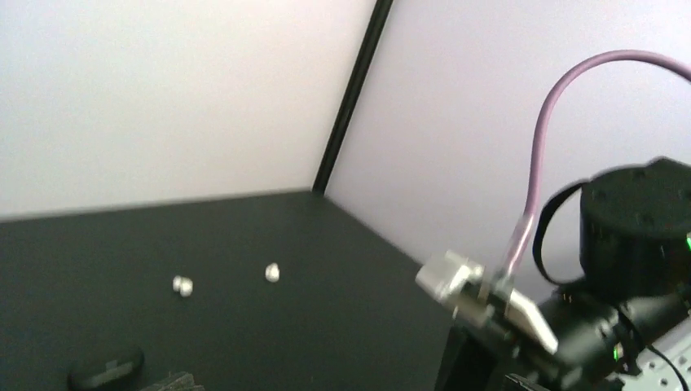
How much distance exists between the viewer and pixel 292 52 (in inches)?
30.27

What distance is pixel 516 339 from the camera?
20.6 centimetres

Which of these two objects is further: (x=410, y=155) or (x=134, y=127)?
(x=410, y=155)

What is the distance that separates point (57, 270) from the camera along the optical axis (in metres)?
0.469

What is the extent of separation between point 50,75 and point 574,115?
0.851 meters

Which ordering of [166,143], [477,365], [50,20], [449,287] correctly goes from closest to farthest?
1. [449,287]
2. [477,365]
3. [50,20]
4. [166,143]

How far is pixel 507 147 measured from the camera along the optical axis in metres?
0.732

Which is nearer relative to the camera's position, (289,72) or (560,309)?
(560,309)

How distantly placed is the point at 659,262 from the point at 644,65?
58.4cm

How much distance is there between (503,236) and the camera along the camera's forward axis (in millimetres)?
748

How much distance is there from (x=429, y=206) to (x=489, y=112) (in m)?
0.249

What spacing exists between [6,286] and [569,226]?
87.4cm

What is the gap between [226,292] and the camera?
0.542m

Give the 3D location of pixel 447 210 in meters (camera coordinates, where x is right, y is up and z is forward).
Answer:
(0.230, -0.028, 0.821)

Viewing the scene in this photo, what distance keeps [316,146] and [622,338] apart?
83.7 centimetres

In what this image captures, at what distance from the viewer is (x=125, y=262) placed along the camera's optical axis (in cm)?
52.3

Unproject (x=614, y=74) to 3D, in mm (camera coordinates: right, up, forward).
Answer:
(465, 216, 612)

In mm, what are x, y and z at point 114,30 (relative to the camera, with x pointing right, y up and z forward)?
(-343, 246, 514)

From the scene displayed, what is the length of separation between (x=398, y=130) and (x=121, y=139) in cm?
59.3

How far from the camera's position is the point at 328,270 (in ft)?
2.245

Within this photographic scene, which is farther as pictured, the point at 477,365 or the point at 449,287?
the point at 477,365

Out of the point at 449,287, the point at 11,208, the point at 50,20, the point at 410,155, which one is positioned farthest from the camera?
the point at 410,155

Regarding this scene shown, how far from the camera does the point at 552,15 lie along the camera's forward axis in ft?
2.174
